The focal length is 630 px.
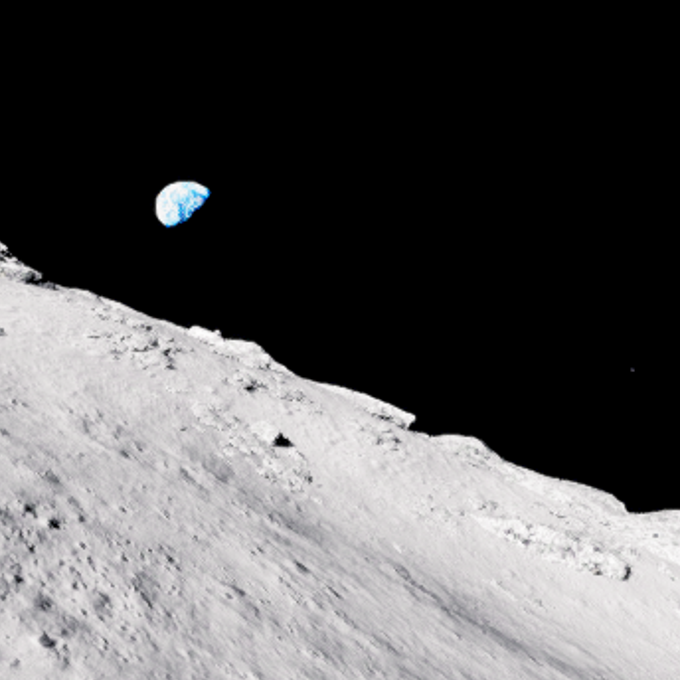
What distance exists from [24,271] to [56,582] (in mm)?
53520

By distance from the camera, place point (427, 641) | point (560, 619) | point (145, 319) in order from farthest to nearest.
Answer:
point (145, 319), point (560, 619), point (427, 641)

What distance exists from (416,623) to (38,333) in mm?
36218

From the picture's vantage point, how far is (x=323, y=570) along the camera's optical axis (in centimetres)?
2752

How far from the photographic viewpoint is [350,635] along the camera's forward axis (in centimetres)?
2116

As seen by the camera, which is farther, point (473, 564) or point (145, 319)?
point (145, 319)

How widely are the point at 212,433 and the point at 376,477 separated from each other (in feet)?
44.7

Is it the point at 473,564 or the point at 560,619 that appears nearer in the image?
the point at 560,619

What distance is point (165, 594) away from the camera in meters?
19.0

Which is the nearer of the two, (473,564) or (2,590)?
(2,590)

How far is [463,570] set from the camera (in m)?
40.2

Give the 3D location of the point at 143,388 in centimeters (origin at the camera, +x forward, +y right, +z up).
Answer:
(4567, -1344, -358)

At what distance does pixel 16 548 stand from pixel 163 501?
365 inches

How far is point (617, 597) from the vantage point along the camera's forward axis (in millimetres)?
43462

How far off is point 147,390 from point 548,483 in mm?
42154

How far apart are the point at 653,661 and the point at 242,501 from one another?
26.4m

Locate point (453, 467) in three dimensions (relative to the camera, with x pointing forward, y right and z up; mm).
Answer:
(58335, 10913, -12205)

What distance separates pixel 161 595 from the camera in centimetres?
1879

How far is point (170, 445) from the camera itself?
38.5 metres

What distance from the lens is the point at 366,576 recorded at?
30.2 metres

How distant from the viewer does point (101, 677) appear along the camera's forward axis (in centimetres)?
1409

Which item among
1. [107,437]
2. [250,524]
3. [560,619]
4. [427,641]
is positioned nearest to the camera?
[427,641]

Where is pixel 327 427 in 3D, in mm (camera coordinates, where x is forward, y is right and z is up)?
(54288, -832, -7743)
